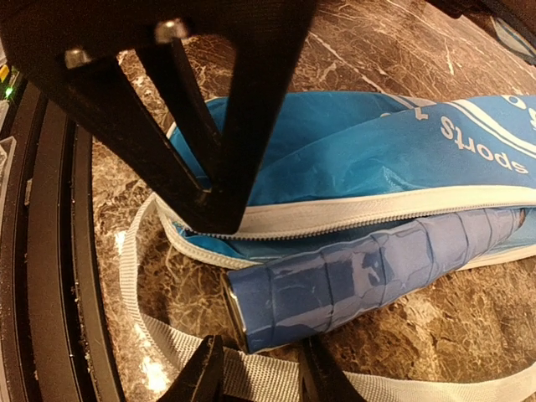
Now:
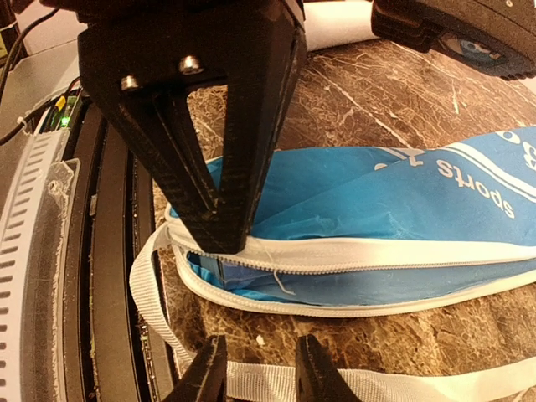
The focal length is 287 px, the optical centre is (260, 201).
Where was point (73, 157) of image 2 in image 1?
[9, 135]
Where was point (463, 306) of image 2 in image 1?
[466, 306]
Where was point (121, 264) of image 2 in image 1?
[55, 267]
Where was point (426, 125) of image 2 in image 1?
[420, 85]
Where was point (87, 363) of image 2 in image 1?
[31, 389]
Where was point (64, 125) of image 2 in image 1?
[6, 97]
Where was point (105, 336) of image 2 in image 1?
[46, 357]
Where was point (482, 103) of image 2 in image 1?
[478, 66]
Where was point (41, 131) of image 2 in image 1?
out of view
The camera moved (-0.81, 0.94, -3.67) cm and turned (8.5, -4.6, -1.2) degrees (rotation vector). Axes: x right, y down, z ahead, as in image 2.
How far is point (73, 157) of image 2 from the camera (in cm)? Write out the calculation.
Match in image 1: (9, 135)
Lens distortion: too large to triangulate
Depth by eye: about 19.6 cm
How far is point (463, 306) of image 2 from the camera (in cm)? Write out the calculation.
Match in image 1: (466, 306)
Lens distortion: too large to triangulate
Depth by eye: about 13.0 cm
